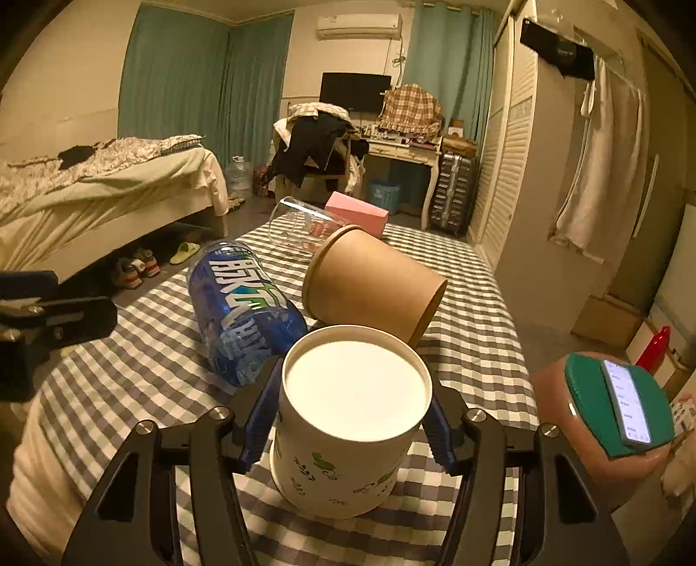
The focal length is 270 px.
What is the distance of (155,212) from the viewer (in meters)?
1.049

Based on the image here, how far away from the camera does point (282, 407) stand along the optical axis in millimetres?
84

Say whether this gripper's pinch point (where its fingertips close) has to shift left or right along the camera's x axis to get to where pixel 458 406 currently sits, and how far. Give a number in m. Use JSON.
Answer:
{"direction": "right", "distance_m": 0.036}

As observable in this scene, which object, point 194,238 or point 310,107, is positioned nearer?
point 310,107

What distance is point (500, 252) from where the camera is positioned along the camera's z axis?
1.109 meters

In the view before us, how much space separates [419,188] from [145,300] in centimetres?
254.2

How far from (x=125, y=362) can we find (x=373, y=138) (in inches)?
95.46

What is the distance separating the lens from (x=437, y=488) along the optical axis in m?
0.115

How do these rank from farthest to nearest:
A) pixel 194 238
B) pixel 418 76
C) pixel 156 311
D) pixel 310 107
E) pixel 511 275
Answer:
pixel 418 76, pixel 194 238, pixel 310 107, pixel 511 275, pixel 156 311

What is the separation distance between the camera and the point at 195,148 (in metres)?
1.137

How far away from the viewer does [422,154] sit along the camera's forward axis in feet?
6.417

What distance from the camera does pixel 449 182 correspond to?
1.988 meters

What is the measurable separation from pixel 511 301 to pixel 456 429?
1369mm

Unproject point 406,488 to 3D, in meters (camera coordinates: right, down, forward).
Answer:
(0.032, 0.107, 0.116)

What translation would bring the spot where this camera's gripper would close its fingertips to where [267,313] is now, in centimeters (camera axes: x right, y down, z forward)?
(-4.5, -2.5, 1.2)

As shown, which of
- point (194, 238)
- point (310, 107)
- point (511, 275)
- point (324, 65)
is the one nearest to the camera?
point (511, 275)

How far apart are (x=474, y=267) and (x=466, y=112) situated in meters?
2.466

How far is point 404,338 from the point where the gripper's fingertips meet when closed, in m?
0.055

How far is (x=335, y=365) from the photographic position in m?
0.095

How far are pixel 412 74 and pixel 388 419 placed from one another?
2916 mm

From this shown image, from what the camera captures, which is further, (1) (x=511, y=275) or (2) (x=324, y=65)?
(2) (x=324, y=65)

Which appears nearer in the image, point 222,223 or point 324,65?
point 222,223

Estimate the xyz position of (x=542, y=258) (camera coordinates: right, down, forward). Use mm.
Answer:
(915, -159, 1018)

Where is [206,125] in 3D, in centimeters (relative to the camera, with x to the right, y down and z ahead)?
(-181.4, -213.5, 259.2)

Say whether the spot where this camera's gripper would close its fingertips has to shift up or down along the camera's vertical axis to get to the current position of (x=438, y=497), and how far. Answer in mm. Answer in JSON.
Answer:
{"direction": "down", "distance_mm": 76}

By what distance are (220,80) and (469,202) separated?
3.386m

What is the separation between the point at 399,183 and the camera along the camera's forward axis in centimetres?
245.7
